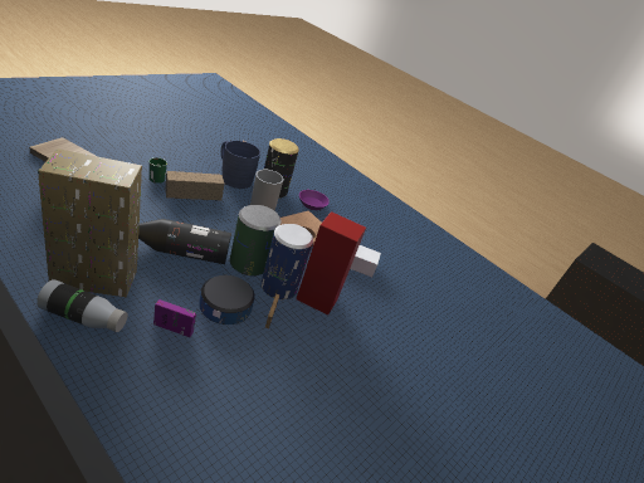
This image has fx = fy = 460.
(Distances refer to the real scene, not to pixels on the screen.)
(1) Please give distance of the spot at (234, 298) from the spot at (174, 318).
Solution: 9.8 cm.
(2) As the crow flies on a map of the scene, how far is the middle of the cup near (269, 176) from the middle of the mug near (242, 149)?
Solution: 12.8 cm.
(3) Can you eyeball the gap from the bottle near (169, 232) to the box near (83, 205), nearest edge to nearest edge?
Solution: 4.4 cm.
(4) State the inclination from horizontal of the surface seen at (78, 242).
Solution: 90°.
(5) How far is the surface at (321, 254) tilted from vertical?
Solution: 0°.
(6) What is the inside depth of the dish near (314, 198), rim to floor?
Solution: 1.4 cm.
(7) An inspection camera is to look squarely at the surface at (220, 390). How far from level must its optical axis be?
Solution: 90°.
